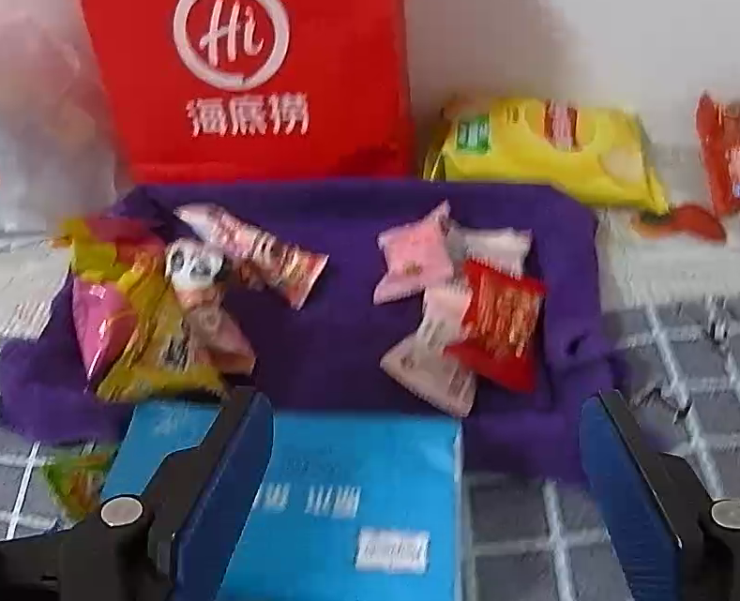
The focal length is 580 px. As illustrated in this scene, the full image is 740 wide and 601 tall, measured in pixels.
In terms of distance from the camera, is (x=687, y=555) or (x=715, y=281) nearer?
(x=687, y=555)

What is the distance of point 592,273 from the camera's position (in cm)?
33.0

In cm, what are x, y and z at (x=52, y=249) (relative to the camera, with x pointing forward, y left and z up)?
(45.1, 27.8, 3.8)

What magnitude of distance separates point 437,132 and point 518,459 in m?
0.28

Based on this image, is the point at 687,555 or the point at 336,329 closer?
the point at 687,555

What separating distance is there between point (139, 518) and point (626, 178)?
1.362ft

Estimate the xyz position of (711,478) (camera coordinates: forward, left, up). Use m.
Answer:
(0.248, -0.170, -0.095)

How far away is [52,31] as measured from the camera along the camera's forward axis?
394mm

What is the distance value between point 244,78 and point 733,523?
382 mm

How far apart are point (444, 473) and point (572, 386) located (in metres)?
0.09

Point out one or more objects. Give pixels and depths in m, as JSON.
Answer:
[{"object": "purple cloth", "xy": [341, 344], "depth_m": 0.345}]

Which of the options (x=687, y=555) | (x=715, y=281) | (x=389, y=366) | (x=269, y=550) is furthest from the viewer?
(x=715, y=281)

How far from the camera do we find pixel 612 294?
1.159 ft

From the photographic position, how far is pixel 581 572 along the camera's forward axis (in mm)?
234

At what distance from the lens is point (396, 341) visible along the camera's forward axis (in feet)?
1.11

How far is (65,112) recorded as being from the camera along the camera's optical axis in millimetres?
404

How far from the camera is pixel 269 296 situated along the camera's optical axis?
1.248 feet

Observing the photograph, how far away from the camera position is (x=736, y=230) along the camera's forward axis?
0.39 metres
